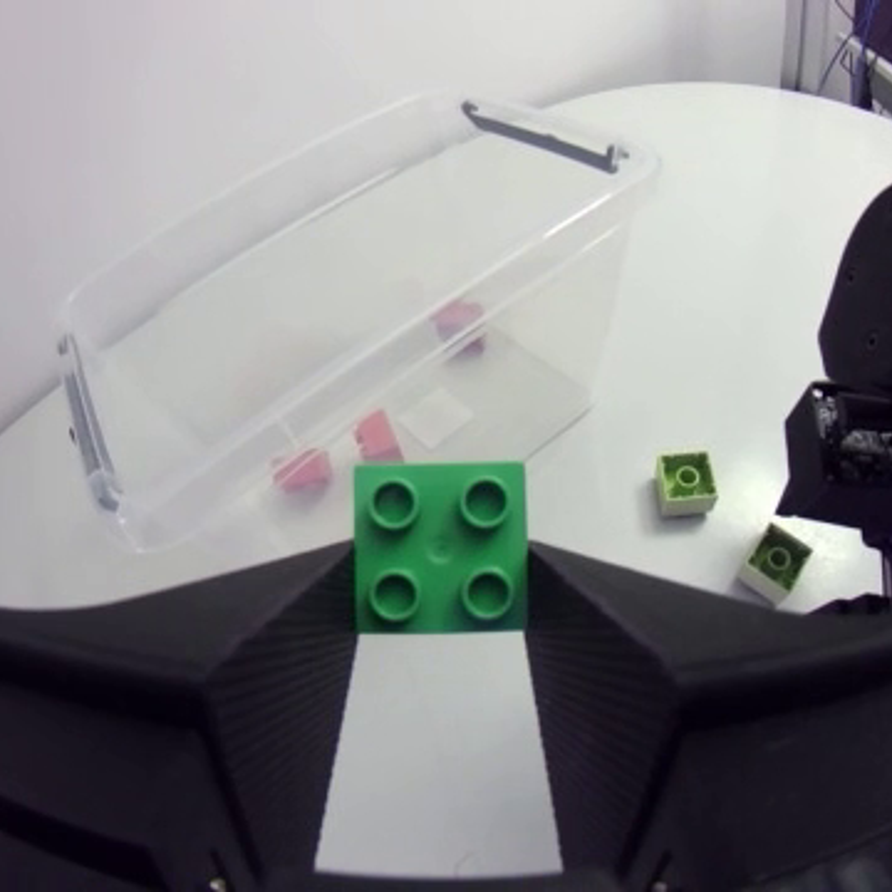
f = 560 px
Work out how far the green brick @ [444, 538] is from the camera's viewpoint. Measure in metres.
0.101
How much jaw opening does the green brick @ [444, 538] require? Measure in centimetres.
3.2
